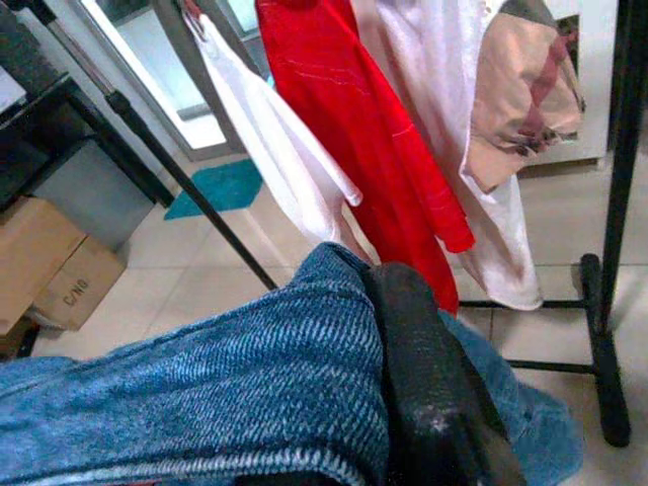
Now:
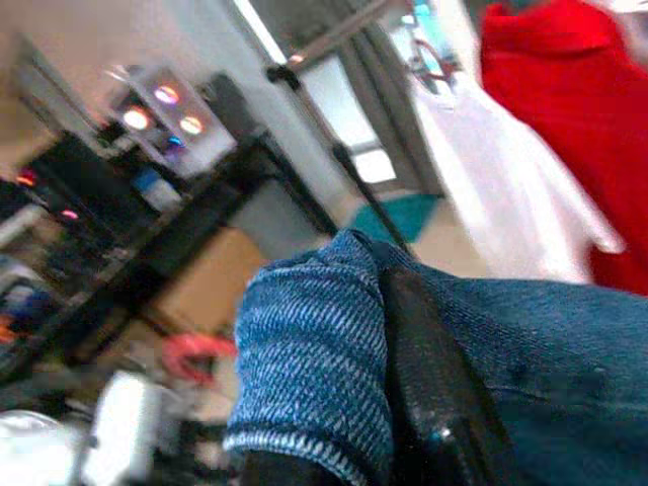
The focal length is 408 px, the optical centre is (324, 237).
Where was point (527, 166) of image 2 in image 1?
[274, 118]
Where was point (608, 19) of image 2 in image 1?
out of view
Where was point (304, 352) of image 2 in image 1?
on the gripper
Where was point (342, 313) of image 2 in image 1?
on the gripper
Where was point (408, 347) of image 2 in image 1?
on the gripper
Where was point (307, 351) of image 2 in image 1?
on the gripper
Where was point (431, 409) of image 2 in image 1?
on the gripper
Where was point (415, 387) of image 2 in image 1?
on the gripper
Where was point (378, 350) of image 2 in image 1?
on the gripper
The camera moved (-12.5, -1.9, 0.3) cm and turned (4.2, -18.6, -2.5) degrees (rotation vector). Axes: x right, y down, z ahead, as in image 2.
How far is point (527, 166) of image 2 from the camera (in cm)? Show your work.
Match in image 1: (274, 118)
Lens distortion: small
Corrected for the turn = (274, 118) rotated by (-4.2, 18.6, 2.5) degrees = (412, 149)
Disparity in x = 412 - 527 = -115 px
Pixels from centre = 412 - 324 = 88 px
Depth = (focal length · move right - pixels from centre · move ahead) / disparity = (408 · (-12.5) - 88 · 0.3) / (-115) = (-5100 - 26.4) / (-115) = -5126.4 / (-115) = 44.6 cm
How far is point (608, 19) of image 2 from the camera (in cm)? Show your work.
Match in image 1: out of view, so can't triangulate
Estimated depth ≈ 37.1 cm
